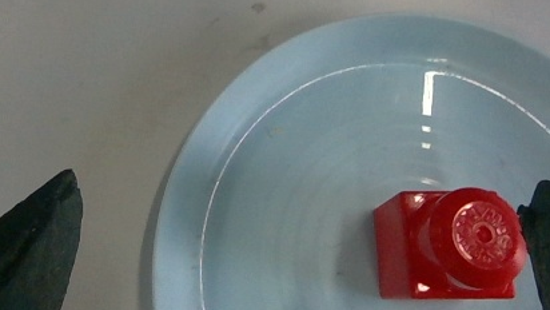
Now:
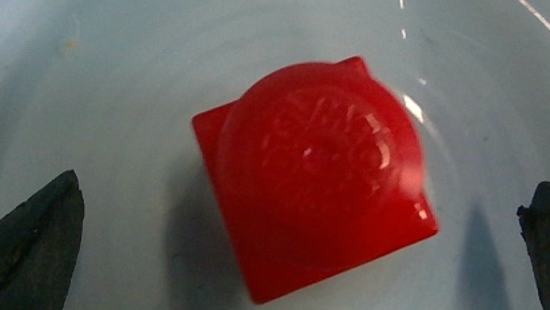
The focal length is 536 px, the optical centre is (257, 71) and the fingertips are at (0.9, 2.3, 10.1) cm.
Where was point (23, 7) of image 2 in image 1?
[255, 104]
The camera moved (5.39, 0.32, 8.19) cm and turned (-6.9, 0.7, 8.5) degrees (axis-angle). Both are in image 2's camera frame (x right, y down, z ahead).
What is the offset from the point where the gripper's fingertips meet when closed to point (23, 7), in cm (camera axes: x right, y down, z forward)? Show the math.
In image 1: (255, 104)
Lens distortion: small
Without the rotation = (255, 104) rotated by (6.9, -0.7, -8.5) degrees = (249, 40)
Disparity in x = 249 - 23 = 226 px
Pixels from centre = 249 - 257 = -8 px
Depth = (focal length × move right - pixels from centre × move ahead) / disparity = (536 × 5.39 - (-8) × 8.19) / 226 = (2889.04 - (-65.52)) / 226 = 2954.56 / 226 = 13.1 cm
Right of the camera = (x - centre x) × depth / focal length = (23 - 257) × 13.1 / 536 = -5.7 cm
Down from the camera = (y - centre y) × depth / focal length = (7 - 71) × 13.1 / 536 = -1.6 cm
Offset = (right, down, depth) - fingertips = (-5.7, -1.6, 13.1) - (0.9, 2.3, 10.1) = (-6.6, -3.9, 3.0) cm
Between the fingers? no
